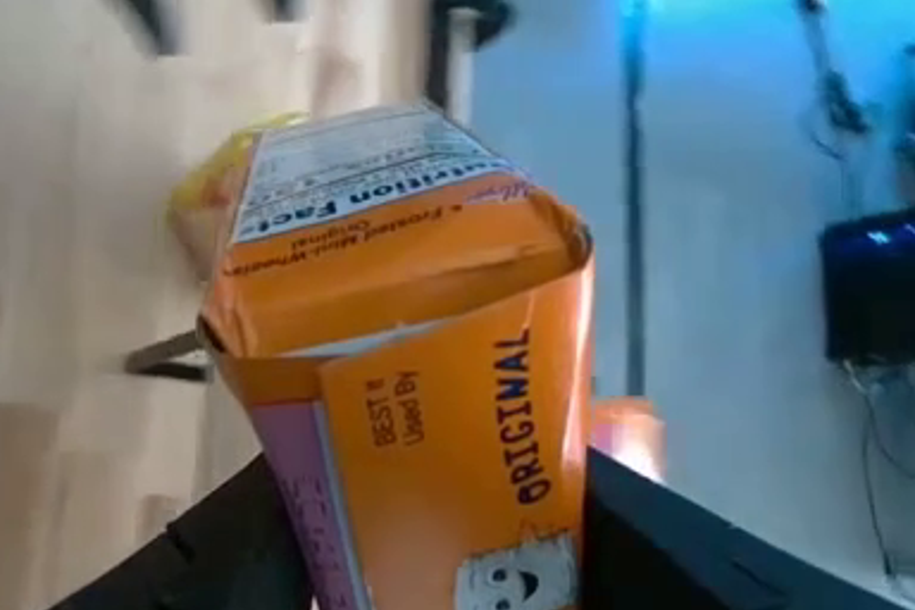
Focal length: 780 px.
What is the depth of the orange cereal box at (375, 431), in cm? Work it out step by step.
Actual size ≈ 3.3 cm
Edges: (259, 433), (590, 430)
Size in pixels = sqrt((590 - 259)^2 + (433 - 430)^2) = 331 px
Distance = focal length * actual size / size in pixels = 780 * 3.3 / 331 = 7.8 cm
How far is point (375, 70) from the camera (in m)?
0.595
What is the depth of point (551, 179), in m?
1.957
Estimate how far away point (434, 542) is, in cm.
7.7
